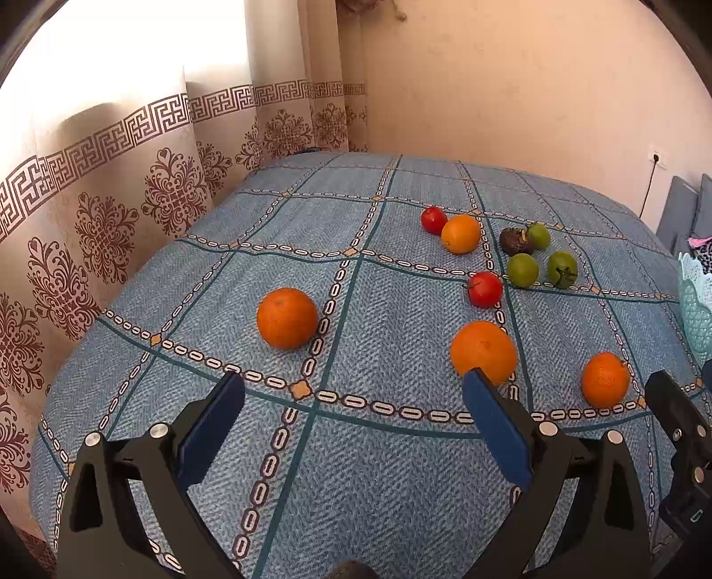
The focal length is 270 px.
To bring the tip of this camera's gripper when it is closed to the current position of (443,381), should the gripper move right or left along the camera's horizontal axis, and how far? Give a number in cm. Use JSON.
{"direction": "right", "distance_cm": 5.4}

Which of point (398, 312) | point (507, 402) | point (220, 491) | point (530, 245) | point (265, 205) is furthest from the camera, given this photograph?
point (265, 205)

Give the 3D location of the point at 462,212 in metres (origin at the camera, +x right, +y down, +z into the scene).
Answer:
(0.134, -0.101, 0.306)

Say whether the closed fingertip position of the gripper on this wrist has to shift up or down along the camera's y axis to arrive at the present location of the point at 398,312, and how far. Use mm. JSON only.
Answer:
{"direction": "up", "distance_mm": 22}

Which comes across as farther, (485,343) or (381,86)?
(381,86)

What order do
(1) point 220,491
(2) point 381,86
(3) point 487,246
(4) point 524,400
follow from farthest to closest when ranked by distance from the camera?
(2) point 381,86, (3) point 487,246, (4) point 524,400, (1) point 220,491

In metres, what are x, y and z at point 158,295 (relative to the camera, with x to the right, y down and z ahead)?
(-0.177, 0.001, 0.204)

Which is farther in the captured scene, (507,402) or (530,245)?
(530,245)

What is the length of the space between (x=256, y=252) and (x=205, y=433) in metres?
0.20

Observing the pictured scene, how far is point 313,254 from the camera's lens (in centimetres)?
24.6

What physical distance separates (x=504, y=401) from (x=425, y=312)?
11.5 centimetres

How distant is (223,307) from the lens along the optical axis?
195mm

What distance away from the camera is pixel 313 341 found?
0.17 meters

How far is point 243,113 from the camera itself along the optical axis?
0.39 m

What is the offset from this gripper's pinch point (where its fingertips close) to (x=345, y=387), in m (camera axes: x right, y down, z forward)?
(-0.004, 0.017, 0.017)

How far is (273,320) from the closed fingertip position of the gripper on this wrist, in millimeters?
55

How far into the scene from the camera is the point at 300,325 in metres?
0.16

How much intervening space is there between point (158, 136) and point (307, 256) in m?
0.26

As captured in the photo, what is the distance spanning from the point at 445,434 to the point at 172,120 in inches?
16.76

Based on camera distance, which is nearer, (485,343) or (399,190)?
(485,343)

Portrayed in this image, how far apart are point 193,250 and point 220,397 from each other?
229 millimetres

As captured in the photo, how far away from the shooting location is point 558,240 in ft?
0.84

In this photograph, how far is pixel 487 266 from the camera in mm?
226

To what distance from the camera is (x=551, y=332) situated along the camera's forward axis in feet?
0.54

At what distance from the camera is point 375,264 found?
22.5 cm

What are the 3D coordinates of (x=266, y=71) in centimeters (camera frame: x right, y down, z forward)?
(-19.3, -50.0, 43.9)

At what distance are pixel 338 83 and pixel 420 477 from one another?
2.890 feet
